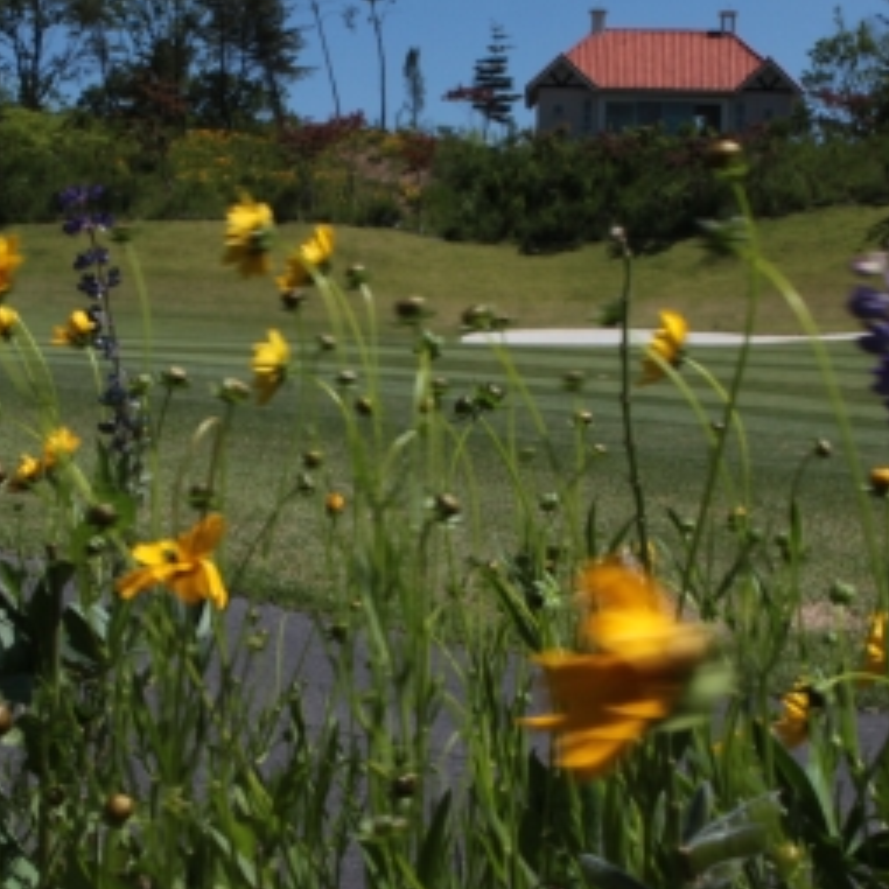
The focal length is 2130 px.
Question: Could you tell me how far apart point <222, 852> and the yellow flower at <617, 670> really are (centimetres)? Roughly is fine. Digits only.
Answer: 22

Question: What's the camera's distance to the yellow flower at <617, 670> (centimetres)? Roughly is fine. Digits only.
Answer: 54

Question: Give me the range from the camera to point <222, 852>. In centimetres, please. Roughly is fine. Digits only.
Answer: 72

